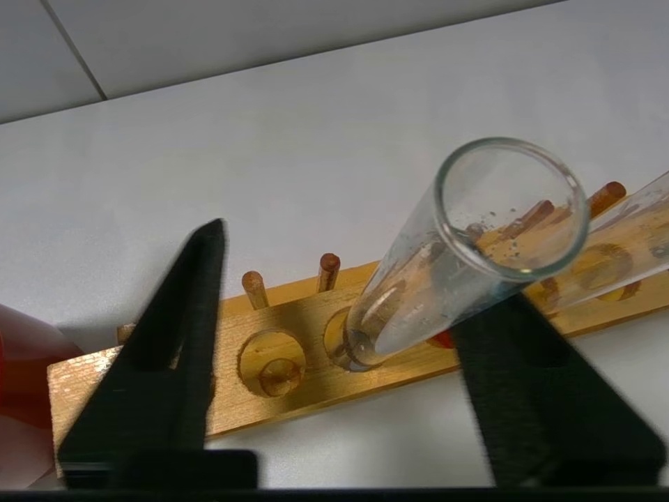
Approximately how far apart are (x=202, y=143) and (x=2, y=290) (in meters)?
0.144

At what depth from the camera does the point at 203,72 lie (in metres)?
0.294

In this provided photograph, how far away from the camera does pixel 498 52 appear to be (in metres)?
0.314

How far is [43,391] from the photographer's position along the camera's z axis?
0.535ft

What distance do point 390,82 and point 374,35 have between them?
0.039 meters

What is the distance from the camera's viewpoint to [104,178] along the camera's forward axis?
0.267 metres

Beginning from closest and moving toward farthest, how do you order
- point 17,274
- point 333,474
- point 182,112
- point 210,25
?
point 333,474
point 17,274
point 210,25
point 182,112

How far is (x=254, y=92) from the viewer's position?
0.962 feet

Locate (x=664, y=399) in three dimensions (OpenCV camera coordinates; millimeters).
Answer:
(162, 73, 237)

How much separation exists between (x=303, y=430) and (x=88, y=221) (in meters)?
0.172

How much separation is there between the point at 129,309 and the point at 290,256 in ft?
0.305

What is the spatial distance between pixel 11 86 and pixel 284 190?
18.1 cm

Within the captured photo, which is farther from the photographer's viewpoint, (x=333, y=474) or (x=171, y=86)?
(x=171, y=86)

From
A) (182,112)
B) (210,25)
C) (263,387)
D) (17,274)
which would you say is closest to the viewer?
(263,387)

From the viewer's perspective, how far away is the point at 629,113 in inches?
11.79

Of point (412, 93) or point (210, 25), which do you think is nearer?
point (210, 25)

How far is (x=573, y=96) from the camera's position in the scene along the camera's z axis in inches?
11.93

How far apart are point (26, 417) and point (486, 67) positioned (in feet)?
1.053

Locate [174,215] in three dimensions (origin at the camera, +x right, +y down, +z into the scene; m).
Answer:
(-0.095, -0.021, 0.259)

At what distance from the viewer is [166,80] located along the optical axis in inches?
11.43

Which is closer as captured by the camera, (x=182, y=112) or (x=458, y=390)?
(x=458, y=390)

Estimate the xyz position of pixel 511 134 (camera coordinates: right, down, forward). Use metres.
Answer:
(0.109, -0.072, 0.288)

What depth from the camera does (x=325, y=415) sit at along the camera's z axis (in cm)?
22.5
